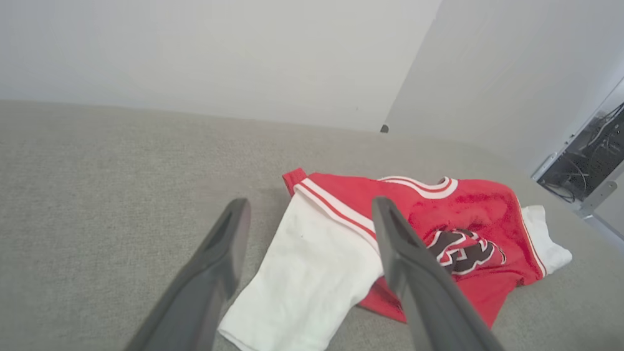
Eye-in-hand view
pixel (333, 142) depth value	0.476 meters.
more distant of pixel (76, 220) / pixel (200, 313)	Pixel (76, 220).
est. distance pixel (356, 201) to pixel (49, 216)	0.244 meters.
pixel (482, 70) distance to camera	0.856 meters.
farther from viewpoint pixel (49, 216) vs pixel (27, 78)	Pixel (27, 78).
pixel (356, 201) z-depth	0.258 meters.
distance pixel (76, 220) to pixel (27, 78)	0.422 meters.
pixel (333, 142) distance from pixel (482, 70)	0.649 meters.
